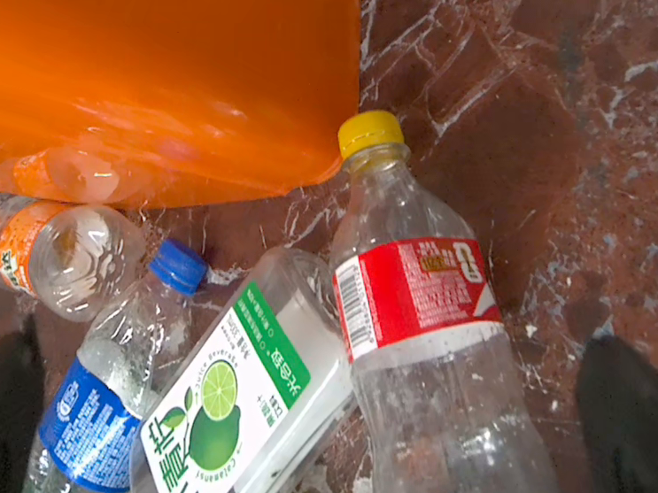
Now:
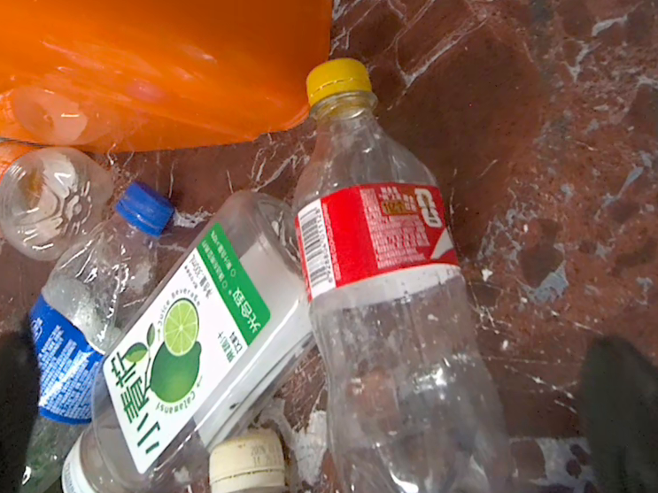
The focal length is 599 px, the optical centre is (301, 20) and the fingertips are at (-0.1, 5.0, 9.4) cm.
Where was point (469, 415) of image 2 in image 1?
[521, 482]
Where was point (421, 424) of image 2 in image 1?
out of view
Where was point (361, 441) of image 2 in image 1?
out of view
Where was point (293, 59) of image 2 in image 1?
[323, 112]
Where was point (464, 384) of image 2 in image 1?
[514, 448]
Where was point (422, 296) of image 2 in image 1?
[465, 354]
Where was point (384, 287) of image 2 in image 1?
[426, 346]
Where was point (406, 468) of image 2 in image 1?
out of view
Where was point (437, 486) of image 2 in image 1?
out of view
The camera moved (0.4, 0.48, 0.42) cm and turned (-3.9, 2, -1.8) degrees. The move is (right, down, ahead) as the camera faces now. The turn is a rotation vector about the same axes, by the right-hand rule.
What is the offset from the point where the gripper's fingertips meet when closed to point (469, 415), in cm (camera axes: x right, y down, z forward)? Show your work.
In image 1: (521, 482)
Lens distortion: small
With the camera's turn undone = (521, 482) rotated by (3.9, -2, 1.8) degrees = (475, 421)
Parallax in x = 475 - 469 = 6 px, too small to triangulate
Depth ≈ 19.8 cm
Right of the camera ≈ 5.6 cm
Down from the camera ≈ 12.3 cm
Offset = (right, down, depth) - fingertips = (5.6, 12.3, 19.8) - (-0.1, 5.0, 9.4) = (5.7, 7.3, 10.4) cm
Between the fingers? no
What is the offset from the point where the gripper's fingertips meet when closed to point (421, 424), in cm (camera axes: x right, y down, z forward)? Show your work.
In image 1: out of view, so can't triangulate
Depth ≈ 19.5 cm
Right of the camera ≈ 3.9 cm
Down from the camera ≈ 12.3 cm
Offset = (right, down, depth) - fingertips = (3.9, 12.3, 19.5) - (-0.1, 5.0, 9.4) = (4.0, 7.3, 10.1) cm
Between the fingers? no
